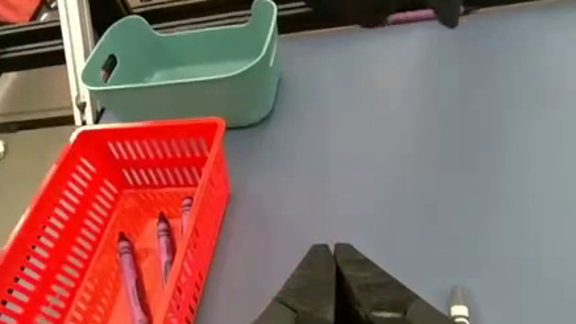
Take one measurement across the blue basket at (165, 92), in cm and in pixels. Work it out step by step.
Actual span ~ 15.8 cm
Edges: (83, 69), (276, 62)
Apparent span = sqrt((276 - 83)**2 + (69 - 62)**2) = 193 px
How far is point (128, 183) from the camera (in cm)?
31.9
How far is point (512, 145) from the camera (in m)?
0.28
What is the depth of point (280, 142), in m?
0.33
